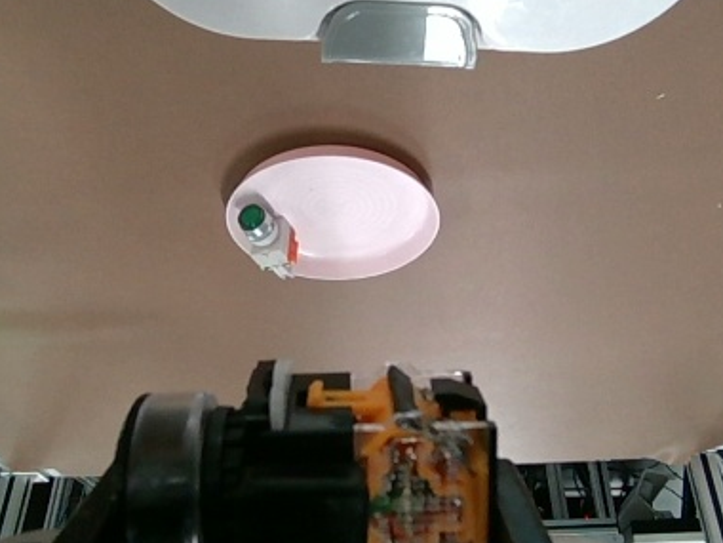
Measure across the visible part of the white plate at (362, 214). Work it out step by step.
Actual size ≈ 17.8 cm
Edges: (227, 213), (438, 213)
Size in the image = 438 - 227 = 211 px
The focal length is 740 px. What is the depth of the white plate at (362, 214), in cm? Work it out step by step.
Distance from the camera = focal length × actual size / size in the image = 740 × 17.8 / 211 = 62.4 cm
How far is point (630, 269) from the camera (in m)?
0.73
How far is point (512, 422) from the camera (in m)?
1.07
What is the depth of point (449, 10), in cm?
28.5
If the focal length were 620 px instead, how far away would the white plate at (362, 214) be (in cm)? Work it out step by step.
Distance from the camera = focal length × actual size / size in the image = 620 × 17.8 / 211 = 52.3 cm
